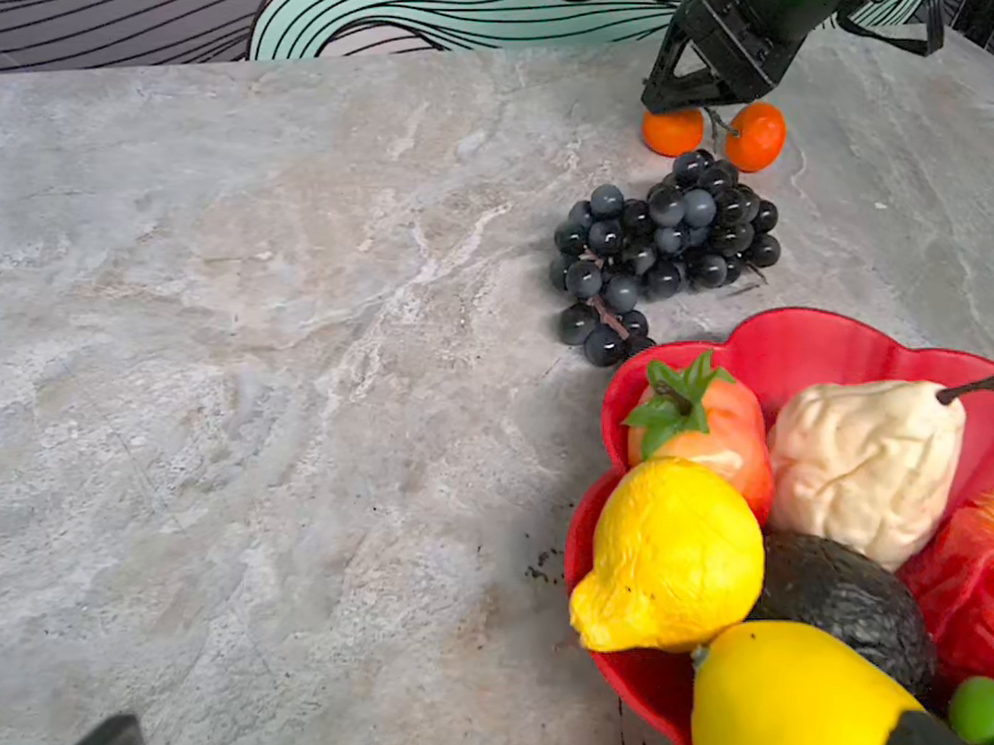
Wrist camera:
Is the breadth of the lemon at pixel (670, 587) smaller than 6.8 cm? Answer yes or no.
yes
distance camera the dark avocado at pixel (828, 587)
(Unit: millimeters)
247 mm
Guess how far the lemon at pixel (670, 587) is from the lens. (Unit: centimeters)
22.0 cm
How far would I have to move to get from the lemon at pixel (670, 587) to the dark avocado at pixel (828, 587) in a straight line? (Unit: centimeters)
6.4 cm
